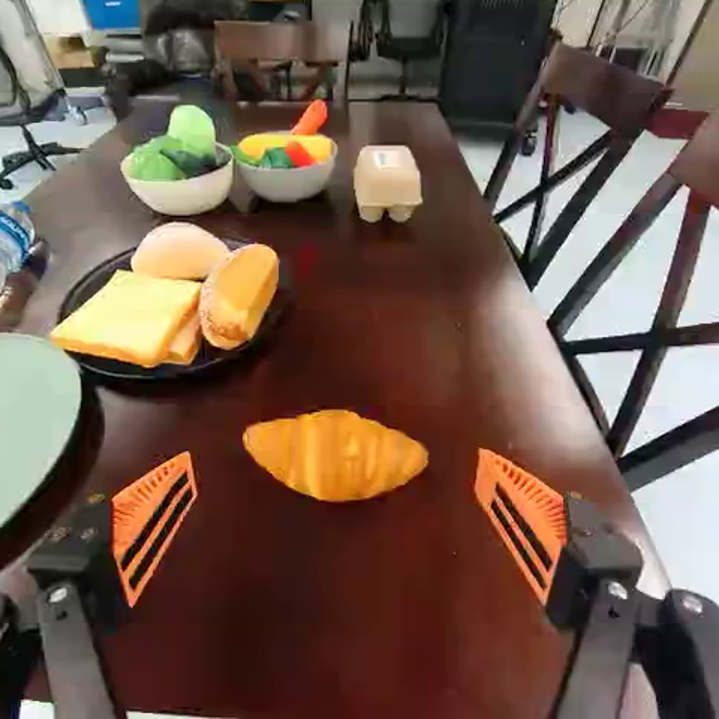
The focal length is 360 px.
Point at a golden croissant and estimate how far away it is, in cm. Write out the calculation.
Location: (336, 456)
Endpoints: (252, 456), (427, 456)
Span in pixels = 427 - 252 = 175 px
Physical span ≈ 13.4 cm
Distance from the camera = focal length × physical span / span in pixels = 360 × 13.4 / 175 = 27.6 cm
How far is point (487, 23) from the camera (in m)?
2.348
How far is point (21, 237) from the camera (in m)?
0.467
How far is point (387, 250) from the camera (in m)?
0.495
